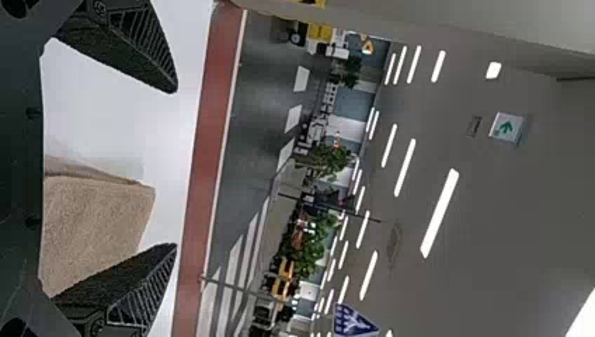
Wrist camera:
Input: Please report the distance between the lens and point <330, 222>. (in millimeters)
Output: 11601
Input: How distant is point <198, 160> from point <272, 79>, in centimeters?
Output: 225.2
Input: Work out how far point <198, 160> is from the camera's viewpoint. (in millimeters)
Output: 2807
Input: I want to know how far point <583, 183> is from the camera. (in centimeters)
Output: 197.5
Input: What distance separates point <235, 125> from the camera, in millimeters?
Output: 3497
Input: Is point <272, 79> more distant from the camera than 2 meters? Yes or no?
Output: Yes.
